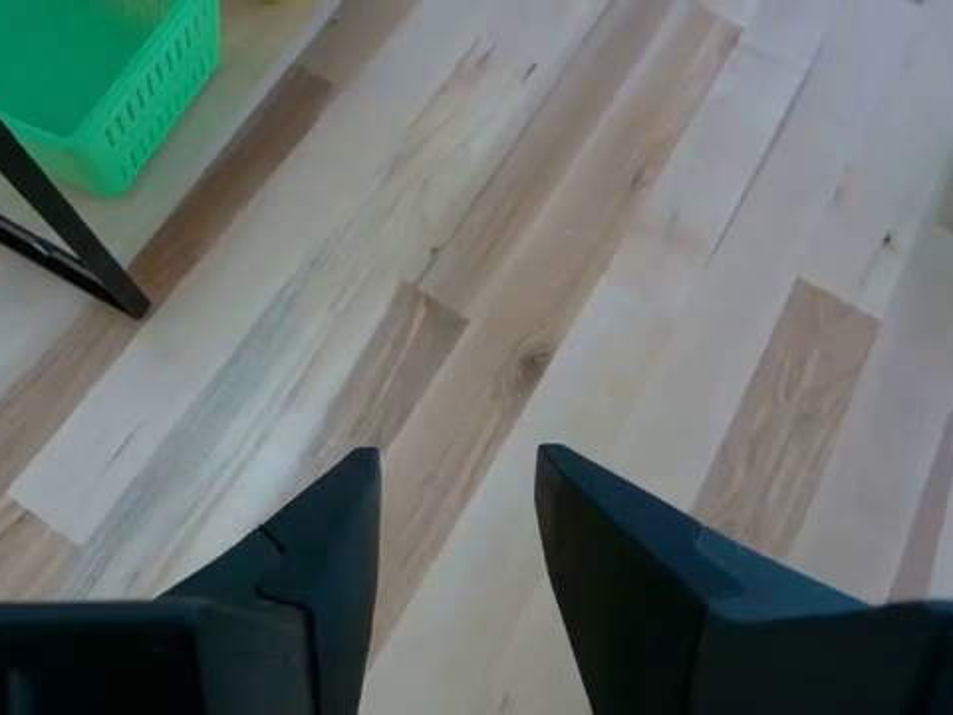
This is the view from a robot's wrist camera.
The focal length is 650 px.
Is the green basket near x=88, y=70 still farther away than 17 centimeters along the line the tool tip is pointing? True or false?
True.
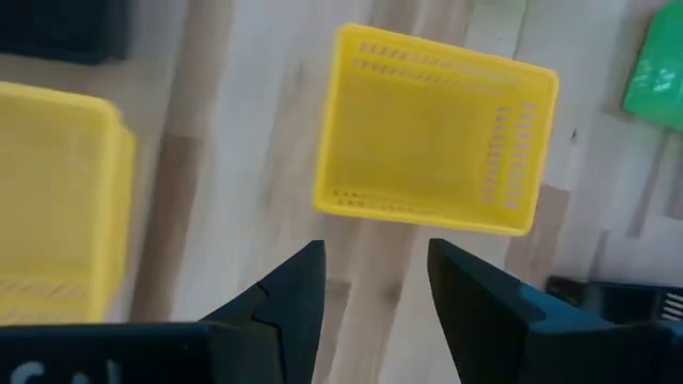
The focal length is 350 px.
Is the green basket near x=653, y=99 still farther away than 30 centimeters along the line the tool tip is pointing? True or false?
False.
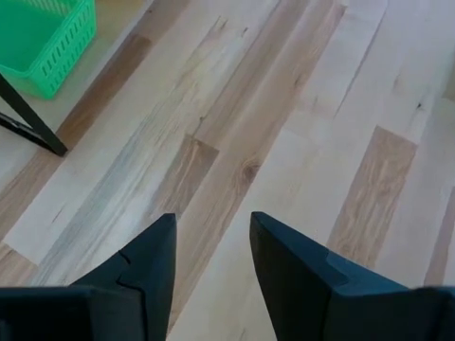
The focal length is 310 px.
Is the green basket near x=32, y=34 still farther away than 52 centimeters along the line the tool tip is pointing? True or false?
False.
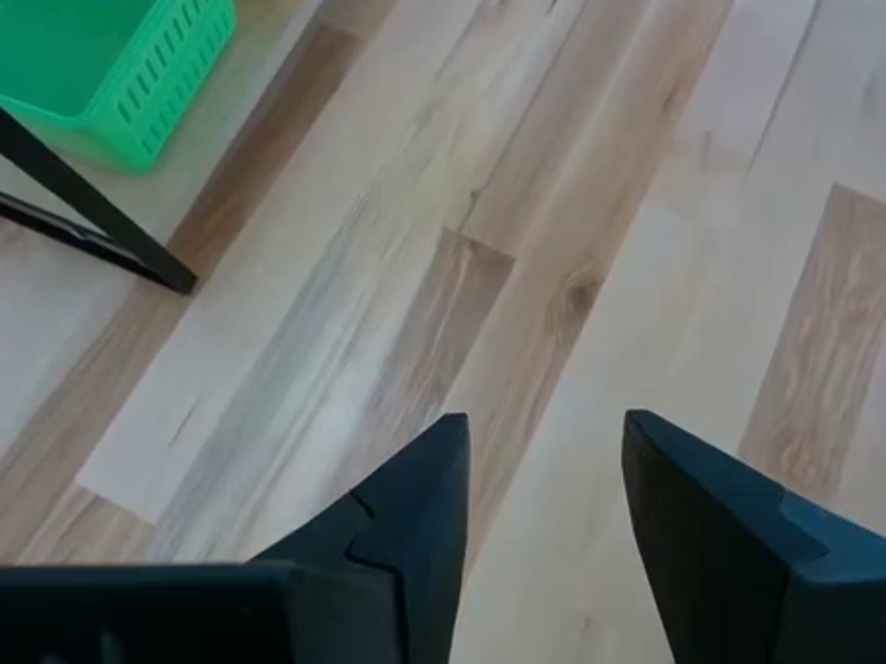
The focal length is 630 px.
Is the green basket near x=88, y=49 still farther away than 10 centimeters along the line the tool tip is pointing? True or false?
True.
